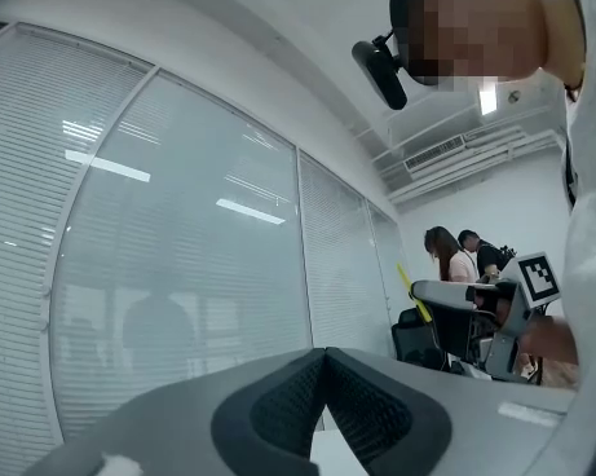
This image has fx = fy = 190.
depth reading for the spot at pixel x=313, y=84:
2.01 metres.
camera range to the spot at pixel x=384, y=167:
3.04 metres.
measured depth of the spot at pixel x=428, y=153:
2.29 metres.
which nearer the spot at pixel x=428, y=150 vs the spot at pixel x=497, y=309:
The spot at pixel x=497, y=309.
